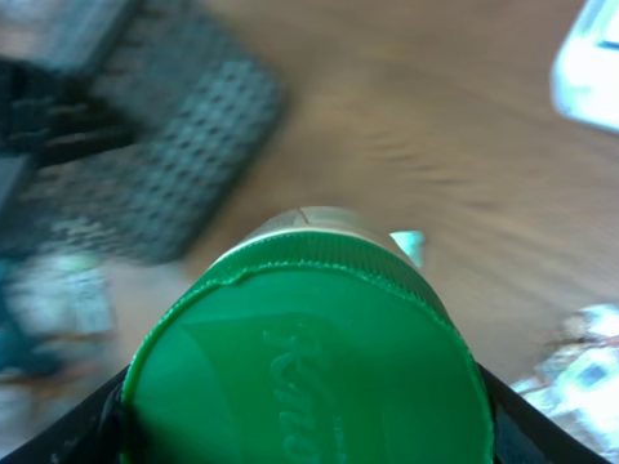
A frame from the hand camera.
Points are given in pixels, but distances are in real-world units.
(1) How far is the spot at [56, 181] away from the spot at [115, 284]?
Solution: 39.3 cm
(2) Need depth of the spot at [611, 388] from the camera.
Solution: 26.0 cm
(3) How much distance lies between the spot at [226, 197] and the spot at [569, 89], point to point?
Solution: 46.1 cm
(4) What's the as-the-crow-flies distance from the spot at [311, 367] to the spot at [611, 388]?
Solution: 27.6 cm
(5) What's the distance from my viewpoint to the spot at [129, 289]?
Solution: 78.7 cm
(6) Please report the distance between the lens and the spot at [115, 284].
Solution: 83.4 cm
